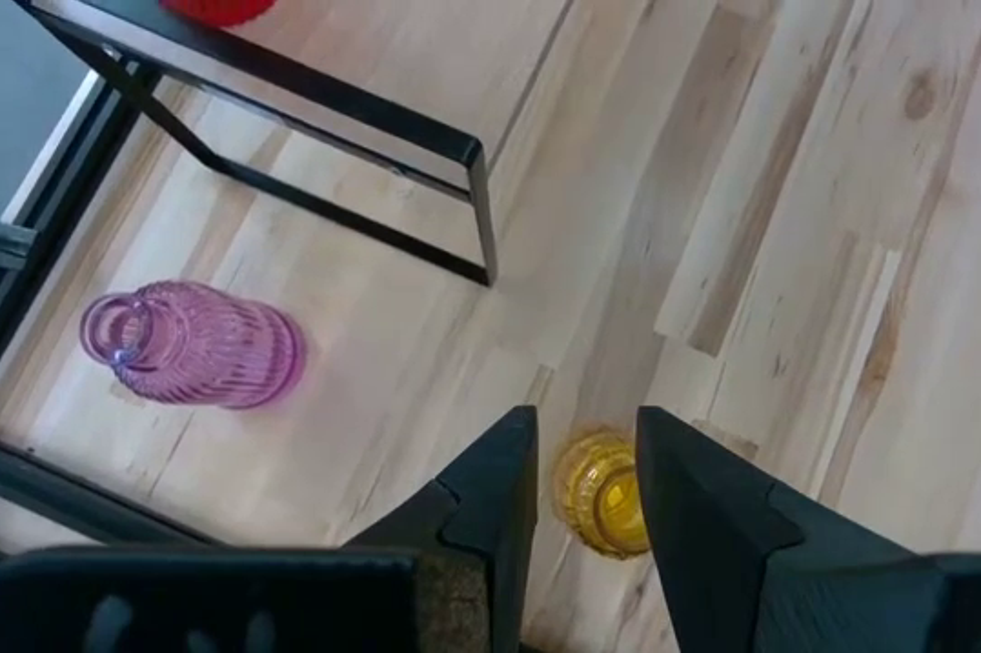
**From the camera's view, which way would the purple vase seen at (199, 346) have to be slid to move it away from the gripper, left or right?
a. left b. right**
a. left

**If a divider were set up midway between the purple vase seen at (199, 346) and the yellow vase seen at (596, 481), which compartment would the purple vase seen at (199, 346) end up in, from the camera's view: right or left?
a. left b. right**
a. left

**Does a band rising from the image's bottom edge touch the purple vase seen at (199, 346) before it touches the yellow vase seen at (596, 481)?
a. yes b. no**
b. no

